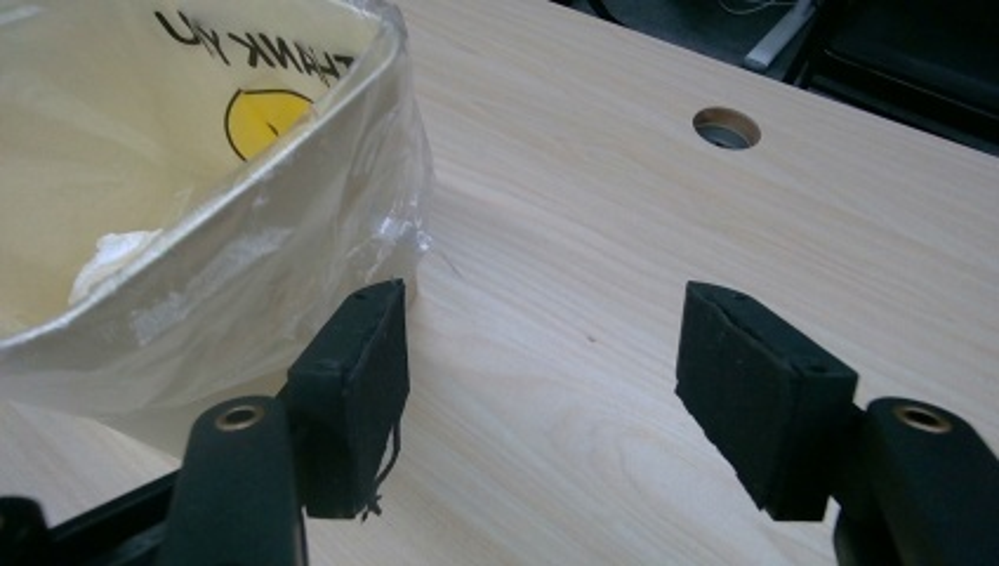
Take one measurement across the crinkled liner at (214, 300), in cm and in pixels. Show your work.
Real size ≈ 13.7 cm
Edges: (97, 416), (414, 106)
Size in the image = sqrt((414 - 97)^2 + (416 - 106)^2) = 443 px
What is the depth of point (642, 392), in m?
0.258
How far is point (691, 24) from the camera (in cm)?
169.9
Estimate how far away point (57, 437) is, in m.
0.237
